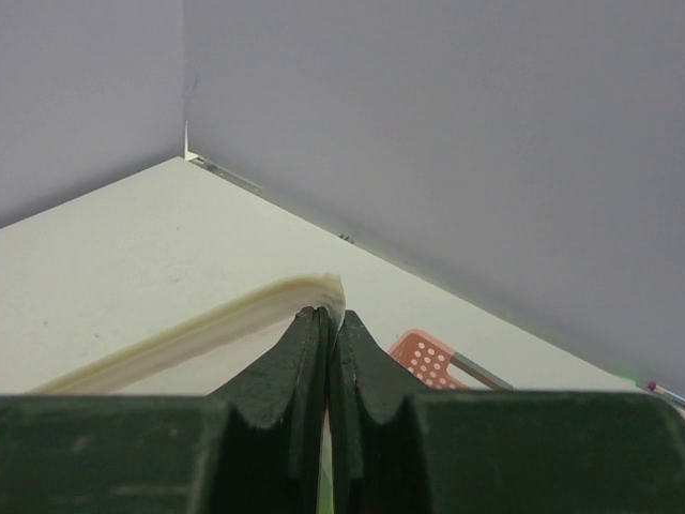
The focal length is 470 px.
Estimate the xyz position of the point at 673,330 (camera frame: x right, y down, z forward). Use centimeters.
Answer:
(49.0, 10.9, 68.8)

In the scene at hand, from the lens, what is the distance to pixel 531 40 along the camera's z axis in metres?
0.603

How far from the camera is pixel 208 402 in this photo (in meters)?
0.038

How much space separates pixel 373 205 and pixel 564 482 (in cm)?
84.0

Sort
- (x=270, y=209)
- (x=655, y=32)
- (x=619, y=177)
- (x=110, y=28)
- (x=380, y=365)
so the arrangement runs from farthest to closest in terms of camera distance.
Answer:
1. (x=270, y=209)
2. (x=110, y=28)
3. (x=619, y=177)
4. (x=655, y=32)
5. (x=380, y=365)

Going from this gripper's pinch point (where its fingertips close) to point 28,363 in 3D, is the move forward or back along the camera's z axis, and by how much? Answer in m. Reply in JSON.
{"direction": "forward", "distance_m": 0.406}

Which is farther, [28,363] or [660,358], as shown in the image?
[660,358]

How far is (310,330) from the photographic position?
0.121 m

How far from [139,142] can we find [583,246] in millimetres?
831

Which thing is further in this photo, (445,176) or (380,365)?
(445,176)

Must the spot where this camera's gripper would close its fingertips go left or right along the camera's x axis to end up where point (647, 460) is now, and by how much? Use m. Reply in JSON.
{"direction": "right", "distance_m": 0.025}

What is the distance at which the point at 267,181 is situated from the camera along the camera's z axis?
3.198 feet

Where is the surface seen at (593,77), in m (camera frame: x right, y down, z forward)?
(0.318, -0.227, 0.588)

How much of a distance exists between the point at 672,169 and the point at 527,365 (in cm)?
33.2

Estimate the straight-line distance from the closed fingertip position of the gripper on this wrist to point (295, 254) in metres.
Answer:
0.679

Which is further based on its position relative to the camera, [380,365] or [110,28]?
[110,28]

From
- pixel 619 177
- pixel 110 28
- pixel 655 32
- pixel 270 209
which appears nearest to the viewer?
pixel 655 32

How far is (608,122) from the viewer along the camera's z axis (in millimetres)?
603

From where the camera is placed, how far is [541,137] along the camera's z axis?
2.149 feet

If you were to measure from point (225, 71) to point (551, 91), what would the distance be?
59.2 cm

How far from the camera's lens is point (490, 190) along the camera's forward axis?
0.731 metres

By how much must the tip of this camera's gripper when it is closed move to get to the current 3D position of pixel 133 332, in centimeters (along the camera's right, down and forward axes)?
(-27.8, 8.4, 47.2)

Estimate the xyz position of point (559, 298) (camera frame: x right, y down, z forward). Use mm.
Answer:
(353, 67, 759)

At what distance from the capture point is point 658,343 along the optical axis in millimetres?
708

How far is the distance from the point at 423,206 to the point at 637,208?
12.44 inches

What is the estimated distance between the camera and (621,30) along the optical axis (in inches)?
21.69

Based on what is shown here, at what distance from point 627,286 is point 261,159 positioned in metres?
0.690
